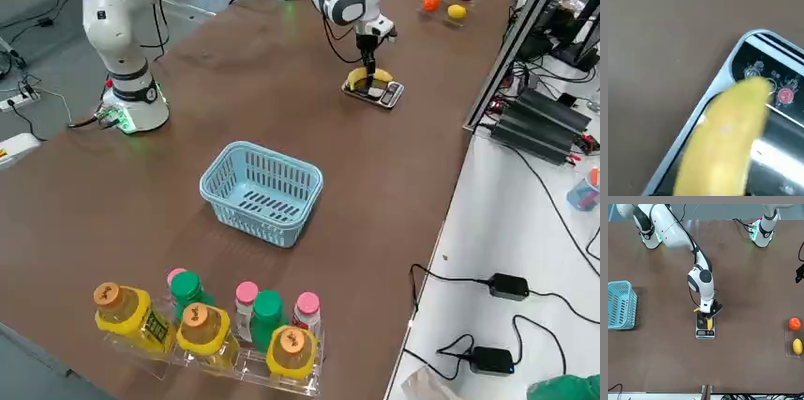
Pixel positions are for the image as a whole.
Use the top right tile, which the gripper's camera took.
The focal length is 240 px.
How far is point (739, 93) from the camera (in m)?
0.149
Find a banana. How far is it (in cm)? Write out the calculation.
Location: (720, 160)
Edge pixels: (682, 163), (746, 177)
Apparent span = √((746 - 682)² + (177 - 163)²) = 66 px
Actual span ≈ 3.9 cm
Distance from the camera = focal length · actual span / apparent span = 240 · 3.9 / 66 = 14.2 cm
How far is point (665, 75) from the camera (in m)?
0.198
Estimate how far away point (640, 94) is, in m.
0.195
